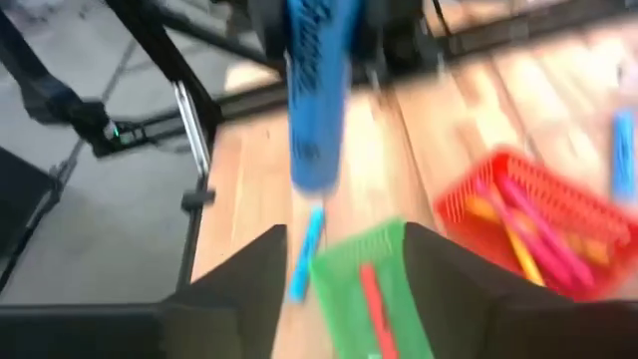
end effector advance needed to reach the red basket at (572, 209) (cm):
19.8
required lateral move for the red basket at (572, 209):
right
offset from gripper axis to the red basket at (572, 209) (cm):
25.0 to the right, then 8.5 down
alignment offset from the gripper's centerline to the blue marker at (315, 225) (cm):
1.1 to the left, then 14.8 down
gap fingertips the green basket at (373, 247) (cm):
26.8
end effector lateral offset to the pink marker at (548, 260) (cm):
22.0 to the right
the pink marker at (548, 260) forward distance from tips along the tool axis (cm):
17.3
